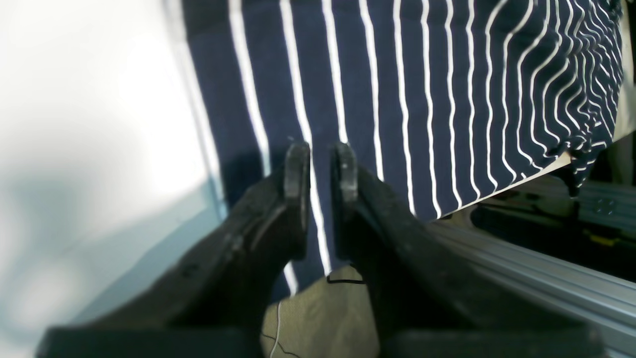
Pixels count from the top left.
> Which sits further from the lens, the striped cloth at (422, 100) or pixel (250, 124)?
the striped cloth at (422, 100)
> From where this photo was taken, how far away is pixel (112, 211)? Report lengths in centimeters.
about 11.5 cm
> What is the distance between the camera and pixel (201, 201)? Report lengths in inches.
about 5.2 in
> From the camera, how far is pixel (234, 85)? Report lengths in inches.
about 5.2 in
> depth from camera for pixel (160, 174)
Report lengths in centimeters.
about 12.2 cm
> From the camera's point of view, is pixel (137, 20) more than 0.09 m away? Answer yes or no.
yes
